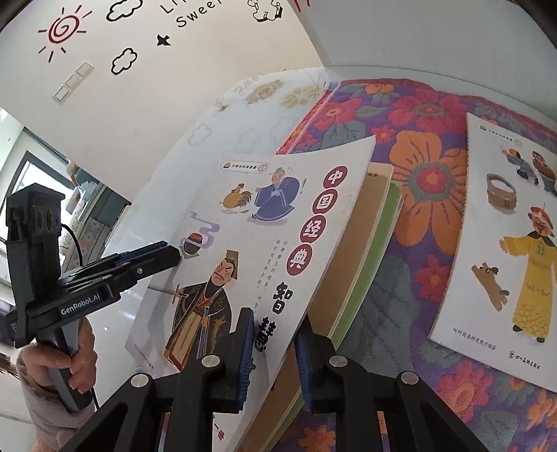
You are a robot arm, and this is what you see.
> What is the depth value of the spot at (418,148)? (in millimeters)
about 181 mm
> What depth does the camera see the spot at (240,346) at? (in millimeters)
about 83 mm
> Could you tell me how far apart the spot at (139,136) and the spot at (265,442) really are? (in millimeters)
about 1439 mm
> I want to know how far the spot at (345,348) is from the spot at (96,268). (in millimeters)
about 232 mm
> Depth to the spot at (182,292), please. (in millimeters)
about 170 mm
